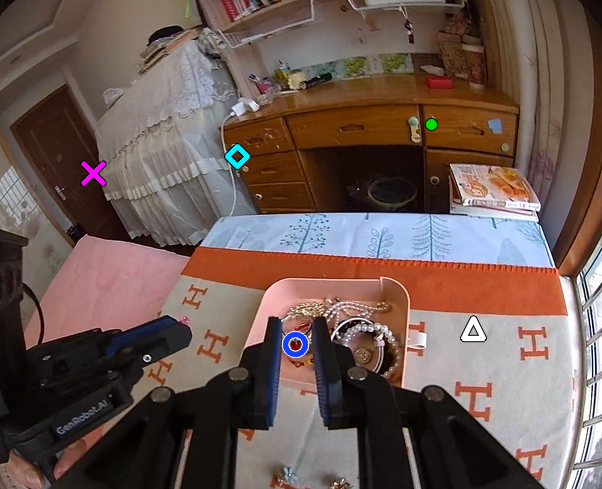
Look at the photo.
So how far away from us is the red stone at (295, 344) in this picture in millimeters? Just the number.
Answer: 290
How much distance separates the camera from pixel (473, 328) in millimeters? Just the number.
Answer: 239
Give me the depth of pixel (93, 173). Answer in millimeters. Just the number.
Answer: 2283
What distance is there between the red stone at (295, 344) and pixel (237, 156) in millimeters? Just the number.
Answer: 1018
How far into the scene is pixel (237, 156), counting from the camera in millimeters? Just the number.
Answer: 1109
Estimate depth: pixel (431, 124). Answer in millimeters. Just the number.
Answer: 681
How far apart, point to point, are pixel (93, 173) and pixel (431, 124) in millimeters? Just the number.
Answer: 3423
